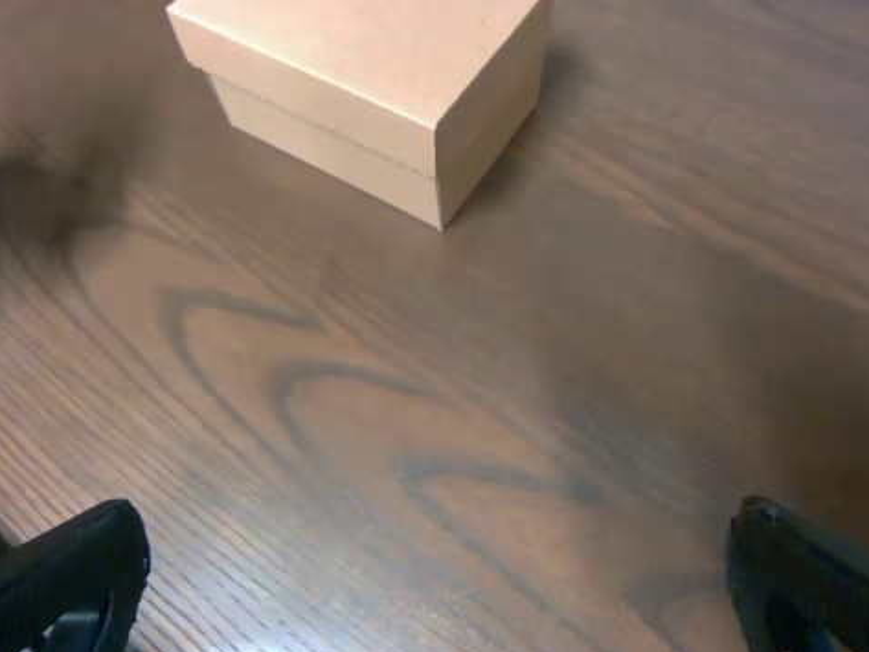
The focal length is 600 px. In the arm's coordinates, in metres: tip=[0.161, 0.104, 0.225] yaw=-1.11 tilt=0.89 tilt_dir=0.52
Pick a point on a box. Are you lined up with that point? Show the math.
Box: pixel (383, 85)
Spot straight below the gripper: (464, 597)
Offset right in the image ≈ -0.038 m
Offset up in the image ≈ 0.249 m
Image right, in the arm's axes = (cos(yaw), sin(yaw)) = (cos(-1.11), sin(-1.11)) = (0.445, -0.896)
Image up, in the arm's axes = (-sin(yaw), cos(yaw)) = (0.896, 0.445)
Move = offset right × image right + offset up × image up = -0.038 × (0.445, -0.896) + 0.249 × (0.896, 0.445) = (0.206, 0.145) m
New position = tip + move = (0.161, 0.104) + (0.206, 0.145) = (0.367, 0.249) m
Length of the move = √(0.206² + 0.145²) = 0.252 m
Lined up (within 0.02 m)? 0.252 ≥ 0.02, so no
